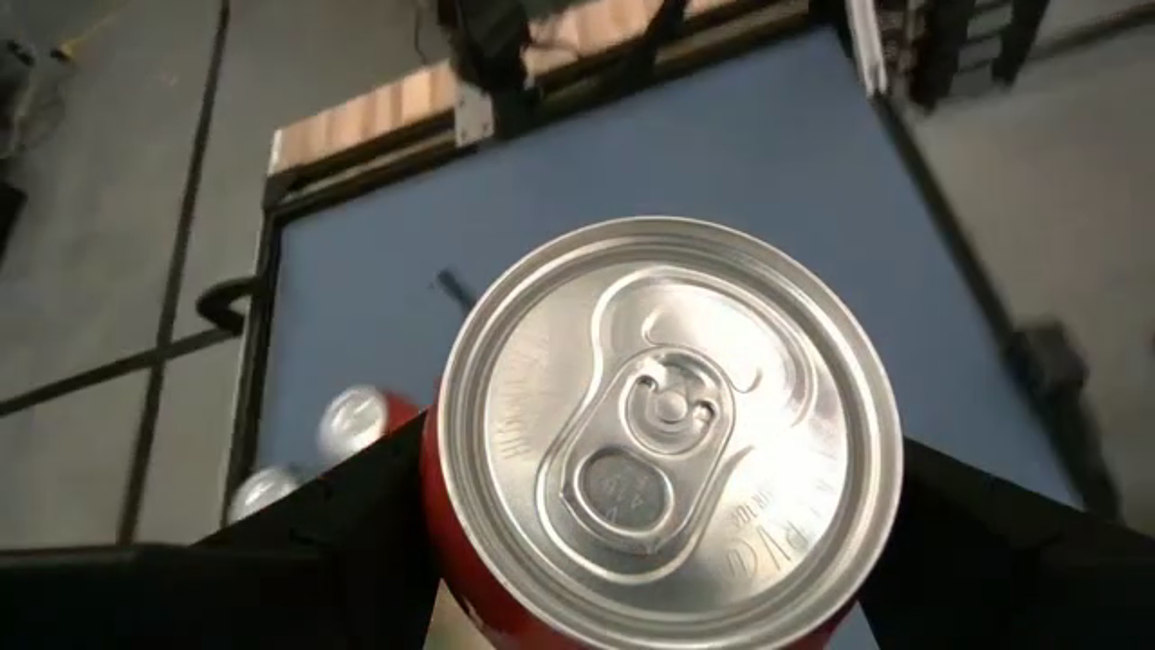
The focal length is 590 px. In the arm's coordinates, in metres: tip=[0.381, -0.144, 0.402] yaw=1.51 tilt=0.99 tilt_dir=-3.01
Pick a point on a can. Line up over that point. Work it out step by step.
Can: at (668, 434)
Where the gripper would land: (636, 432)
Error right in the picture ~ 0.010 m
Error up in the picture ~ -0.017 m
Picture right, in the arm's axes = (cos(yaw), sin(yaw)) = (cos(1.51), sin(1.51)) = (0.061, 0.998)
Picture up, in the arm's axes = (-sin(yaw), cos(yaw)) = (-0.998, 0.061)
Move = error right * picture right + error up * picture up = 0.010 * (0.061, 0.998) + (-0.017) * (-0.998, 0.061) = (0.018, 0.009) m
New position = tip + move = (0.381, -0.144) + (0.018, 0.009) = (0.399, -0.135) m
Length of the move = sqrt(0.018**2 + 0.009**2) = 0.02012 m
Lined up before the move (within 0.02 m)? 0.02012 >= 0.02, so no
